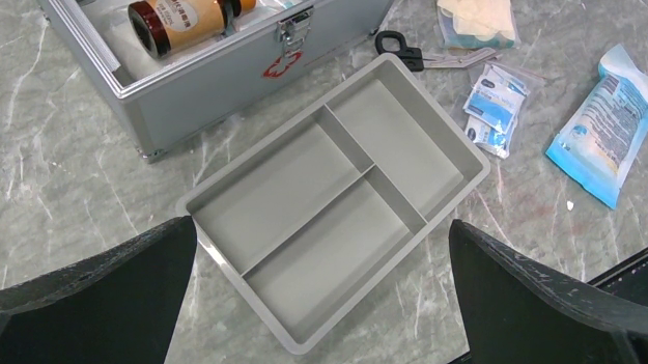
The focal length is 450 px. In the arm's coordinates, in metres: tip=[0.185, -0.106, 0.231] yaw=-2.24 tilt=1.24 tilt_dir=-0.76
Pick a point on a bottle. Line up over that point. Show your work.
Bottle: at (189, 14)
Going straight down, the gripper lands at: (256, 290)
Offset right in the image ≈ -0.072 m
Offset up in the image ≈ 0.199 m
Image right, in the arm's axes = (cos(yaw), sin(yaw)) = (cos(-2.24), sin(-2.24)) = (-0.620, -0.784)
Image up, in the arm's axes = (-sin(yaw), cos(yaw)) = (0.784, -0.620)
Move = offset right × image right + offset up × image up = -0.072 × (-0.620, -0.784) + 0.199 × (0.784, -0.620) = (0.201, -0.067) m
New position = tip + move = (0.185, -0.106) + (0.201, -0.067) = (0.386, -0.173) m
Length of the move = √(0.201² + (-0.067)²) = 0.212 m
Already lined up (within 0.02 m)? 0.212 ≥ 0.02, so no
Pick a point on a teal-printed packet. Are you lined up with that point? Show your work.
Teal-printed packet: at (597, 142)
Going straight down, the gripper lands at: (256, 290)
Offset right in the image ≈ 0.345 m
Offset up in the image ≈ 0.162 m
Image right, in the arm's axes = (cos(yaw), sin(yaw)) = (cos(-2.24), sin(-2.24)) = (-0.620, -0.784)
Image up, in the arm's axes = (-sin(yaw), cos(yaw)) = (0.784, -0.620)
Move = offset right × image right + offset up × image up = 0.345 × (-0.620, -0.784) + 0.162 × (0.784, -0.620) = (-0.087, -0.371) m
New position = tip + move = (0.185, -0.106) + (-0.087, -0.371) = (0.098, -0.477) m
Length of the move = √((-0.087)² + (-0.371)²) = 0.381 m
Lined up (within 0.02 m)? 0.381 ≥ 0.02, so no
